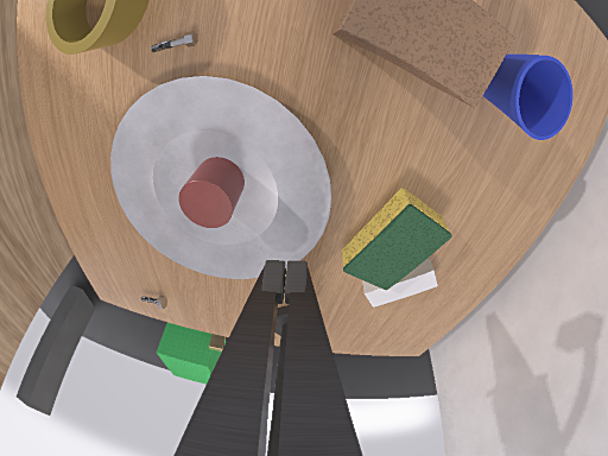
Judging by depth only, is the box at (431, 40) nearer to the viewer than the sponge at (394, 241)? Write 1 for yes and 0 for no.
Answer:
1
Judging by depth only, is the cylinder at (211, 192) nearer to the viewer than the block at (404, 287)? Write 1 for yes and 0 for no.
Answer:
1
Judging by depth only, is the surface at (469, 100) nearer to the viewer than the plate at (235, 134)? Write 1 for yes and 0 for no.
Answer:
1
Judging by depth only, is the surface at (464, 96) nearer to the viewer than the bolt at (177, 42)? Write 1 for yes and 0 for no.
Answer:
1
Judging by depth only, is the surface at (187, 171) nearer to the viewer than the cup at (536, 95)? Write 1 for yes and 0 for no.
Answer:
0
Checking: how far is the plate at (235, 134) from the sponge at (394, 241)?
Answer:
7.5 in or so.
